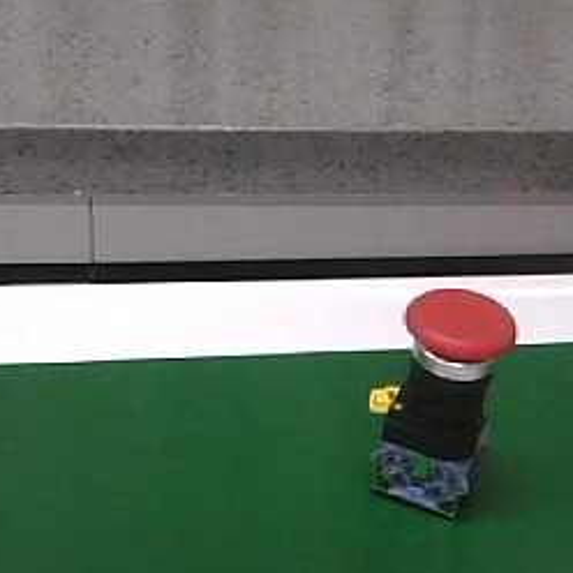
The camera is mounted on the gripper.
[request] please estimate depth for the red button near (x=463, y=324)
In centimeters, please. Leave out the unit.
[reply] 38.2
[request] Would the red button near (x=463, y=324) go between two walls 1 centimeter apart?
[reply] no
